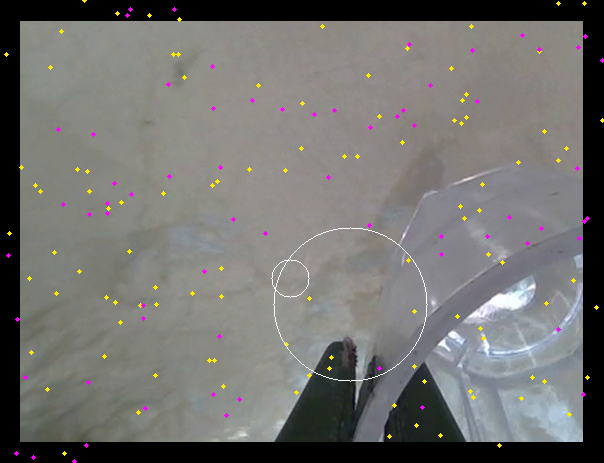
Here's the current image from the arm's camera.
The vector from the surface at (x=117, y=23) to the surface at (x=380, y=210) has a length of 11 cm.
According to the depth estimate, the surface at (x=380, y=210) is 18 cm from the camera.
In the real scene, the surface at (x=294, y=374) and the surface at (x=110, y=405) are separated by 7 cm, point to point.
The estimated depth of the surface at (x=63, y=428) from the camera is 21 cm.
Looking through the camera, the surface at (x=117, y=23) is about 19 cm away.
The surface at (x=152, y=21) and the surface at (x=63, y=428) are 15 cm apart.
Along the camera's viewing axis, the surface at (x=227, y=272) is 19 cm out.
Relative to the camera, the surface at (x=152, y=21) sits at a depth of 19 cm.
